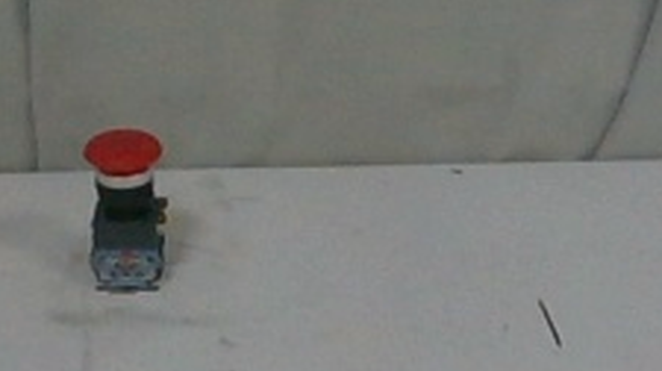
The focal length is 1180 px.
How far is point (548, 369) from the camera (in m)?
0.540
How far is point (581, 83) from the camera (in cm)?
67.3
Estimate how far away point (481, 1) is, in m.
0.637
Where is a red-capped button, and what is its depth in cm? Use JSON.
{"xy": [122, 154], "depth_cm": 57.2}
